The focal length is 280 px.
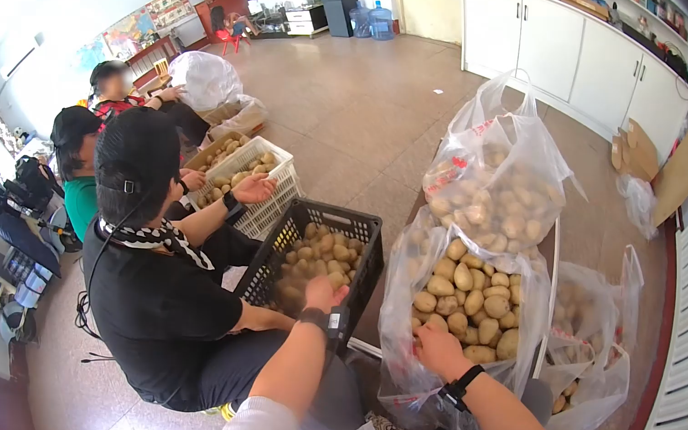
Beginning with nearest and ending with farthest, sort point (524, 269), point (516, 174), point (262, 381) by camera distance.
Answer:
point (262, 381) → point (524, 269) → point (516, 174)

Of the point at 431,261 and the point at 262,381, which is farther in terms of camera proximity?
the point at 431,261

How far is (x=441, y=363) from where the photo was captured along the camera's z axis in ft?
1.469

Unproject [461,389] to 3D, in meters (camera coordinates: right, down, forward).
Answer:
(0.218, 0.304, 0.399)

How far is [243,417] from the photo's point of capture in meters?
0.299

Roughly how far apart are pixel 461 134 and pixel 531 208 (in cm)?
33.1

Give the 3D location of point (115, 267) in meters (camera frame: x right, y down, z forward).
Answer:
(-0.417, 0.088, 0.381)

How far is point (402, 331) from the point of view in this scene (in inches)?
22.31

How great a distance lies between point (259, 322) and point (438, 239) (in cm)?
52.9

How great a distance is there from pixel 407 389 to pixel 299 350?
26.9 centimetres

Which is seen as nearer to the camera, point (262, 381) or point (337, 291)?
point (262, 381)

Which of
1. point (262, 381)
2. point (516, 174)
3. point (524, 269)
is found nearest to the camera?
point (262, 381)

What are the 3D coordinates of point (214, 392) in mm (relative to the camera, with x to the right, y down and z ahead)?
(-332, 458, 561)

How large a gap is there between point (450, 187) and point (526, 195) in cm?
25.7

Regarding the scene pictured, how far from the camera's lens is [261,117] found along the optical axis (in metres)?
1.922

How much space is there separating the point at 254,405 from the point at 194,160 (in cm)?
163.9

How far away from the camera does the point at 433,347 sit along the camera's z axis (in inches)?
19.32

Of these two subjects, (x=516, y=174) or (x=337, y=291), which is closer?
(x=337, y=291)

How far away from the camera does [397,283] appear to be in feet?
2.288

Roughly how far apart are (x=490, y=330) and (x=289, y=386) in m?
0.493

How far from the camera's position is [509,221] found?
701 mm

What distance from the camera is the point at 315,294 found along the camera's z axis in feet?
1.932

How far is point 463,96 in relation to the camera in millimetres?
2194
